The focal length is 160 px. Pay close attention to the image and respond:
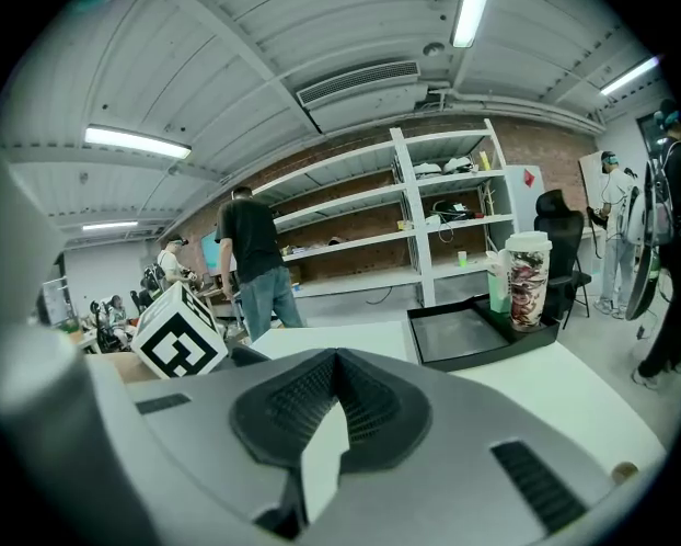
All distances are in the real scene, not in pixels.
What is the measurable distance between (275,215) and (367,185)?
3.864 ft

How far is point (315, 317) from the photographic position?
2.380 meters

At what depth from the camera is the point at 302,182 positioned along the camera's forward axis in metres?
1.745

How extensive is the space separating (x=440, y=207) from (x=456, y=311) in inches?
56.39

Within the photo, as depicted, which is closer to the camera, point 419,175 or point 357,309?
point 419,175

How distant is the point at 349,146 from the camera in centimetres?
188.0

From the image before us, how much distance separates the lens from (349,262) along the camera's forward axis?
7.222 ft

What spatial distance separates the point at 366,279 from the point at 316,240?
0.905 metres

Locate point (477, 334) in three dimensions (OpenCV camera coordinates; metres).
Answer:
(0.308, 0.140, 0.297)

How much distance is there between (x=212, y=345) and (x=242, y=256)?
3.723 ft

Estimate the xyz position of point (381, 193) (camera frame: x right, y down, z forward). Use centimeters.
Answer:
(36.2, -69.9, 135.2)

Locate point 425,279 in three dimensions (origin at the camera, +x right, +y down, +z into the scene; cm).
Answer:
(75.7, 5.5, 138.3)

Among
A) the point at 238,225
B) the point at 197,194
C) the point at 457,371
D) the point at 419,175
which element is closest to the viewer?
the point at 457,371

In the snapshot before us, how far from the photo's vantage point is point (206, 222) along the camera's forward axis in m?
2.818

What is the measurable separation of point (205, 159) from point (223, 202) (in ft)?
2.831

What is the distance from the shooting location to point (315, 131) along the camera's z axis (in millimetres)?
1845

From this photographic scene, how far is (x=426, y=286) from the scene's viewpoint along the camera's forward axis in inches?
54.90

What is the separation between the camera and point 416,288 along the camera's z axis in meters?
1.941

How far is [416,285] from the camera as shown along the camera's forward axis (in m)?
1.930

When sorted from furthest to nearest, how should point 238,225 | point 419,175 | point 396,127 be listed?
point 396,127, point 419,175, point 238,225

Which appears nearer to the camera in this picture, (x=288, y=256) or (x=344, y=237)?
(x=288, y=256)

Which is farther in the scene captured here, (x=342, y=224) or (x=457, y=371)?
(x=342, y=224)

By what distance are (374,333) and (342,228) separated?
184.9 centimetres
